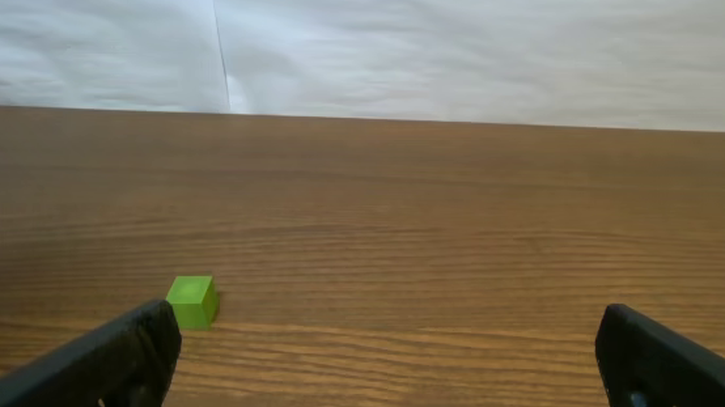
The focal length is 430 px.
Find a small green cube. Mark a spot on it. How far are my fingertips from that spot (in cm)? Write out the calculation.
Where the fingertips would meet: pixel (386, 325), depth ≈ 9.9 cm
Small green cube: pixel (194, 299), depth ≈ 29.8 cm
Forward = object depth - fingertip depth = 29.8 - 9.9 = 19.9 cm
Right of the fingertips ≈ -13.4 cm
Down from the fingertips ≈ 4.3 cm
Total distance = √(forward² + right² + down²) = √(19.9² + (-13.4)² + 4.3²) = 24.4 cm
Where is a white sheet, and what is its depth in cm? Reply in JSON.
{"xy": [94, 37], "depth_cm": 57.8}
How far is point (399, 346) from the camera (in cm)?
29.7
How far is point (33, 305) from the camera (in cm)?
31.9
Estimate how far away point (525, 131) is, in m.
0.611
